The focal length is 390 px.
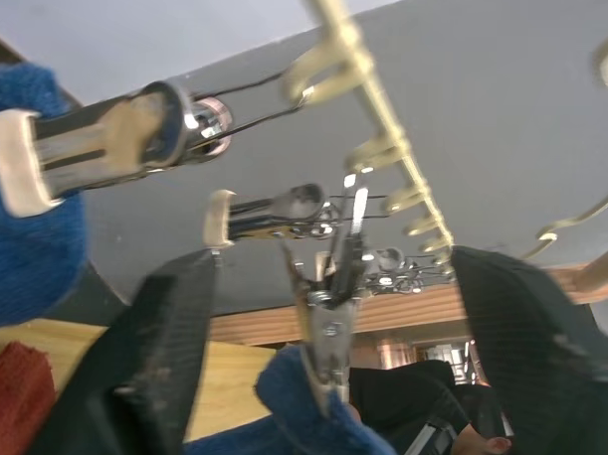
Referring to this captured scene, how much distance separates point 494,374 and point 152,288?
0.072 meters

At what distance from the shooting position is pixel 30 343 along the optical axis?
0.826 feet

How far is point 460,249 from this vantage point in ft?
0.345

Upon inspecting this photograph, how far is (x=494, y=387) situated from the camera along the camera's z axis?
0.080m

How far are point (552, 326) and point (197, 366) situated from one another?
69 millimetres

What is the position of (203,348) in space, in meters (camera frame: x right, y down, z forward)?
(-0.023, 0.027, 0.088)

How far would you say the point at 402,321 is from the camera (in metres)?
0.491

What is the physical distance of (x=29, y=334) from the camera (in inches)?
9.90

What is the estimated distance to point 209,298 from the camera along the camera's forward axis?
0.094 meters

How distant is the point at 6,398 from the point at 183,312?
21.6 cm

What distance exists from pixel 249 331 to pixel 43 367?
0.314 m

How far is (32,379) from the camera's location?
0.229 m

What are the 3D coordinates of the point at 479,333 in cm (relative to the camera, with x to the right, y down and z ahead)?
(3.9, 2.4, 8.7)

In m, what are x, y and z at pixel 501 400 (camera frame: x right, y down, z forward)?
(0.040, 0.035, 0.078)

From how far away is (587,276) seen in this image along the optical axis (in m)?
0.424

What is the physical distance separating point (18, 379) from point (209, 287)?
0.668 feet

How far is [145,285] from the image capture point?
0.080 meters
